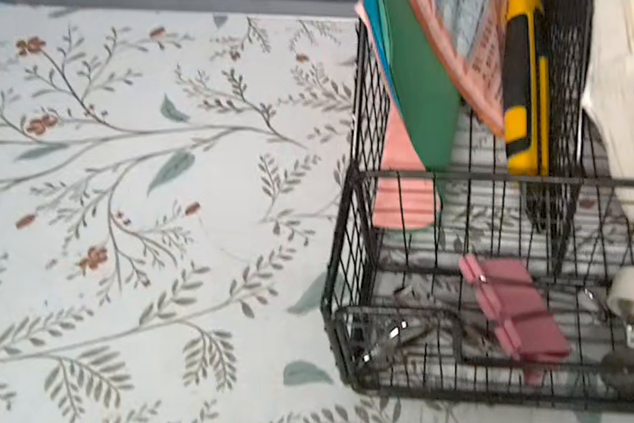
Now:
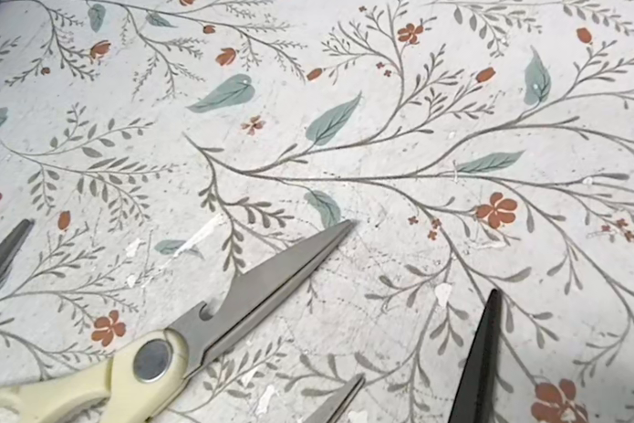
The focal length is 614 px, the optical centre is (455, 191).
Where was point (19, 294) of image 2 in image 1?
out of view
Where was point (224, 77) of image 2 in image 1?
out of view
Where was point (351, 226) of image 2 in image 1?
out of view
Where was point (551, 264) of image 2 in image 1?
out of view
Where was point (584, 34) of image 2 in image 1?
out of view
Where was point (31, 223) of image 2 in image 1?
out of view
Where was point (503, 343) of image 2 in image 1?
out of view
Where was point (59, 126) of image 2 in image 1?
out of view
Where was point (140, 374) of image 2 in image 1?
out of view
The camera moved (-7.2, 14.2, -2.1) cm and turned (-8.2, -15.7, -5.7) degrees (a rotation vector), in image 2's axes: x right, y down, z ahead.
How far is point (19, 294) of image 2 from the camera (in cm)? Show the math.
In image 1: out of view, so can't triangulate
Depth by eye ≈ 26.6 cm
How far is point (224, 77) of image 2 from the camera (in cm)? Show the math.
In image 1: out of view, so can't triangulate
Depth by eye ≈ 31.3 cm
